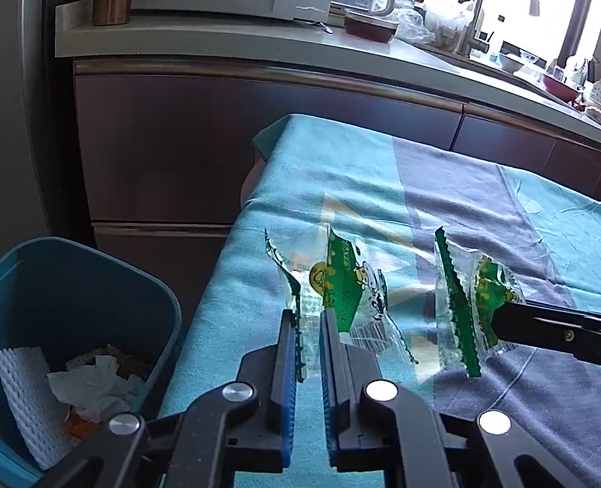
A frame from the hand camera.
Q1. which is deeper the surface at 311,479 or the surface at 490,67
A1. surface at 490,67

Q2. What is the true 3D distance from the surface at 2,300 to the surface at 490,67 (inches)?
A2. 56.7

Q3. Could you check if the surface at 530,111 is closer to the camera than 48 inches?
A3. Yes

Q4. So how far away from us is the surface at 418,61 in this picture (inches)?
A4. 23.5

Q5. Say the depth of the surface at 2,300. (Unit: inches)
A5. 9.6

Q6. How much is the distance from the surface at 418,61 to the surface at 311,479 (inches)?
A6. 26.4

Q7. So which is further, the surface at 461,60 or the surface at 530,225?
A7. surface at 461,60

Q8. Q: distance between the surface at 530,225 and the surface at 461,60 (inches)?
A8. 34.7

